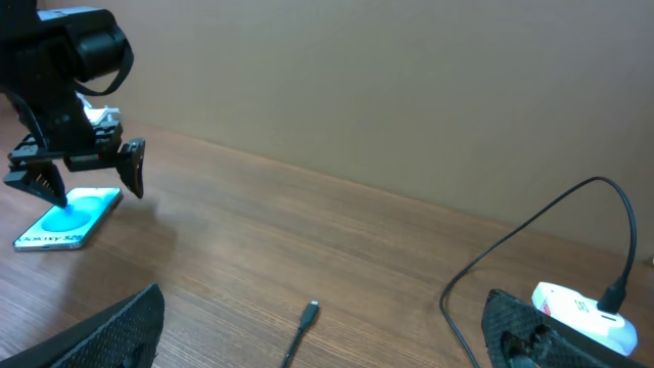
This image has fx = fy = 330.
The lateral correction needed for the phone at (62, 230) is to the left.
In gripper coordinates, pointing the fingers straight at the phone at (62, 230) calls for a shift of 12 in to the left and 6 in down.
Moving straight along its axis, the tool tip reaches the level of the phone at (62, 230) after 10 in.
